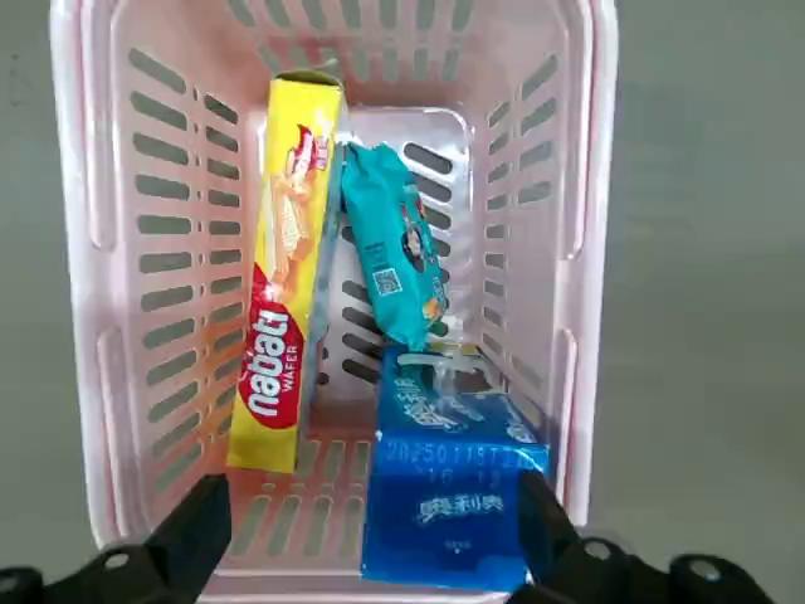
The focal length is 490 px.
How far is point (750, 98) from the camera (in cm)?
32.1
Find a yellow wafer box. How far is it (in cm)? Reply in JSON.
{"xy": [283, 327], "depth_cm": 23.8}
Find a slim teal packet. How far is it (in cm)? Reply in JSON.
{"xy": [393, 246], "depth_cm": 28.1}
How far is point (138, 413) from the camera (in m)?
0.204
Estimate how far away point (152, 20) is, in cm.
19.6
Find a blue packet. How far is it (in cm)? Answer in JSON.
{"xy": [453, 483], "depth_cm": 16.3}
